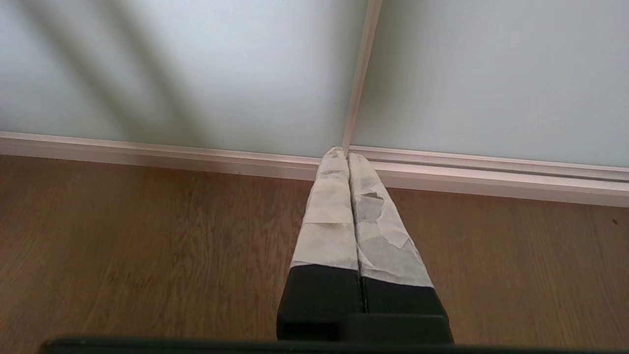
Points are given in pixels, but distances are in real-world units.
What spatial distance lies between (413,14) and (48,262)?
0.854 m

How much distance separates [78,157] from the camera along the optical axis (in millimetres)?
791

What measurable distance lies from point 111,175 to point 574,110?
0.991m

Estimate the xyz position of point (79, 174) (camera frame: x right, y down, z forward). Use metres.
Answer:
(-0.582, -0.007, 0.774)

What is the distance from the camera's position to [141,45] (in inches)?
18.81

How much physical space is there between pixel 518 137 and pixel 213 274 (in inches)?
27.09

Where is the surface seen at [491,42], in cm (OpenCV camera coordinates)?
(24.1, -18.5, 42.8)

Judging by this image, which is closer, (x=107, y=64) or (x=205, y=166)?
(x=107, y=64)

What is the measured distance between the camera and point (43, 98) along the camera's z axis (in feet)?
2.022

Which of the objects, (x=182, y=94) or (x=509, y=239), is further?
(x=509, y=239)

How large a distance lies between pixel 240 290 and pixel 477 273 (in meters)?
0.540

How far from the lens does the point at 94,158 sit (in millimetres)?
788

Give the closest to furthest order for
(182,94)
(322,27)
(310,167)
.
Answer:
(322,27) < (182,94) < (310,167)

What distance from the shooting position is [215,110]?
610 mm

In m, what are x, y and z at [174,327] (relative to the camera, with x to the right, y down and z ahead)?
(-0.286, 0.306, 0.640)

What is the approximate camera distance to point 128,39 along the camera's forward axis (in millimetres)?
470

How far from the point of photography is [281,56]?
484 mm

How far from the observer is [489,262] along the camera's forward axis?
739mm

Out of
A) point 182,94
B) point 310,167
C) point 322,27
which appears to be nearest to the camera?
point 322,27

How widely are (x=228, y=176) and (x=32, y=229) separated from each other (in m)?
0.442

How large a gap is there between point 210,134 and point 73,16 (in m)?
0.308

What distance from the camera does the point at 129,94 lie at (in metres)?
0.586

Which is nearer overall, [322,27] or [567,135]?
[322,27]
